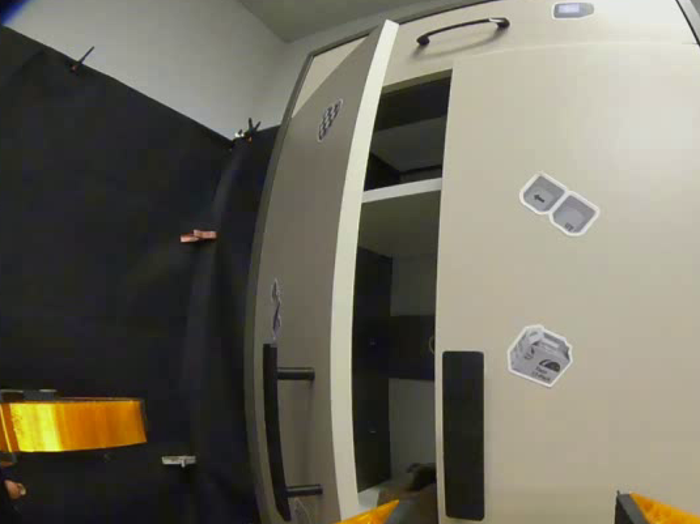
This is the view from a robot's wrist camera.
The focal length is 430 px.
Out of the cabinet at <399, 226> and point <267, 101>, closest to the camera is the cabinet at <399, 226>.
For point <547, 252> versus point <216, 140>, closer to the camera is point <547, 252>.
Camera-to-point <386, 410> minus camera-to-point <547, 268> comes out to 17.6 inches.
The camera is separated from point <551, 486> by 7.6 inches.
